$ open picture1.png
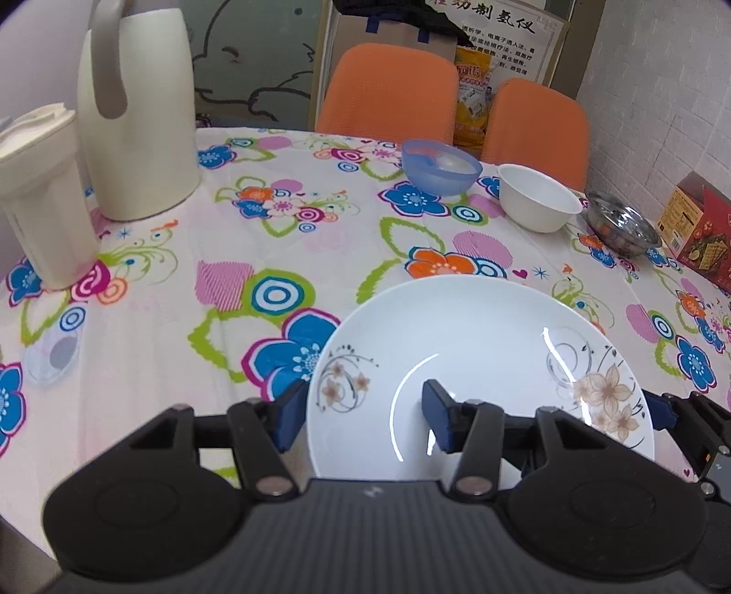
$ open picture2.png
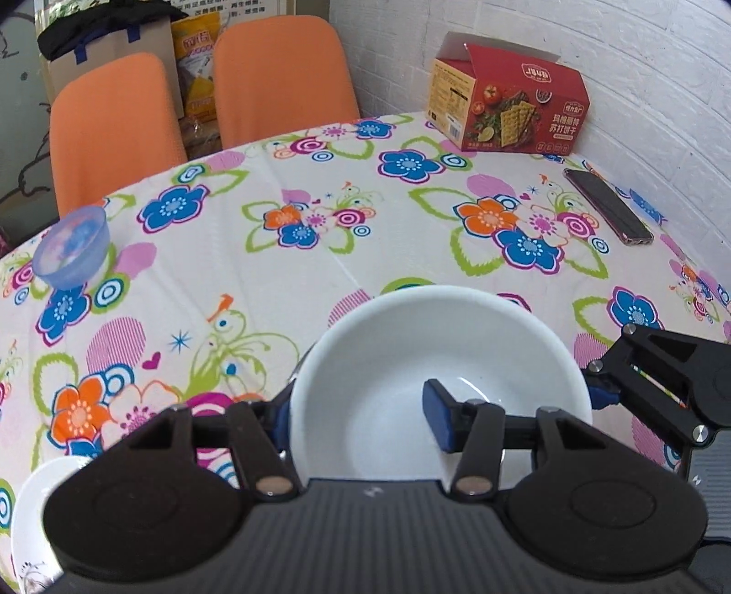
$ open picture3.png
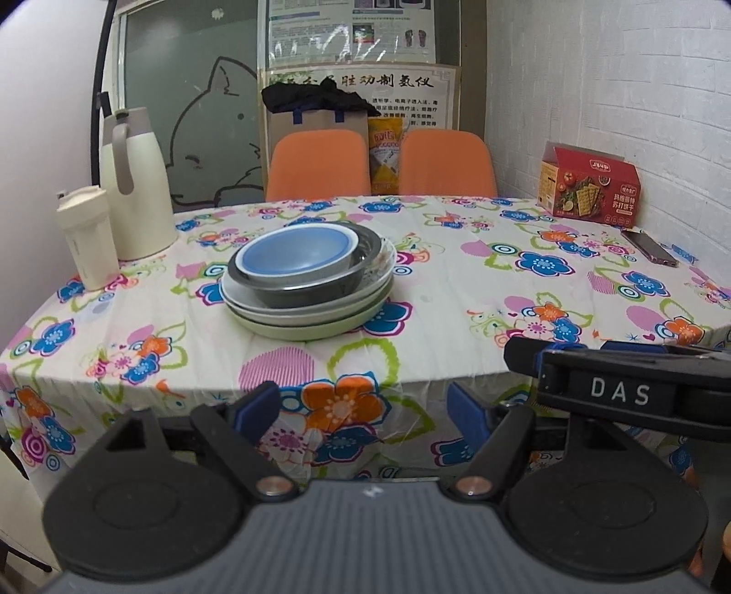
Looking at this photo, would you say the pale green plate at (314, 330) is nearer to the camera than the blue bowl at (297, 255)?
yes
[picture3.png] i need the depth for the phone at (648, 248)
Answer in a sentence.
The distance from the camera to the phone at (648, 248) is 49.7 centimeters.
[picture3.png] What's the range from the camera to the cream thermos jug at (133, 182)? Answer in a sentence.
In camera coordinates, the cream thermos jug at (133, 182) has a depth of 39.2 centimeters.
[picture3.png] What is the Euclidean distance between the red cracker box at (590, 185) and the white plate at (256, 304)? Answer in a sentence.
The vector from the red cracker box at (590, 185) to the white plate at (256, 304) has a length of 70.1 centimeters.
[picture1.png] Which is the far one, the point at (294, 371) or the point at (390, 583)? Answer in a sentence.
Between the point at (294, 371) and the point at (390, 583), the one lying at greater depth is the point at (294, 371).
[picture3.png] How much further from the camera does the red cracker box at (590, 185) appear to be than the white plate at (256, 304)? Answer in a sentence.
Measured from the camera, the red cracker box at (590, 185) sits behind the white plate at (256, 304) by 32.7 centimeters.
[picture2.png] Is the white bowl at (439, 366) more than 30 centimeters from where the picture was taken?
no
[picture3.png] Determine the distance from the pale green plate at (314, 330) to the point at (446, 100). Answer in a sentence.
The actual distance between the pale green plate at (314, 330) and the point at (446, 100) is close to 155.5 centimeters.
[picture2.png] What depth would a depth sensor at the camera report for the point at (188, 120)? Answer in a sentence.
From the lens, the point at (188, 120) is about 83.1 centimeters away.
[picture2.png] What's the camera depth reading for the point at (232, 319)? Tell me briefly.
The scene depth at the point at (232, 319) is 23.7 centimeters.
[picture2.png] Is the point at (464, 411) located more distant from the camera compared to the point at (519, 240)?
no
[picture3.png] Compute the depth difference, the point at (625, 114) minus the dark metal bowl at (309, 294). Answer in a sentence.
The depth gap between the dark metal bowl at (309, 294) and the farther point at (625, 114) is 31.7 centimeters.
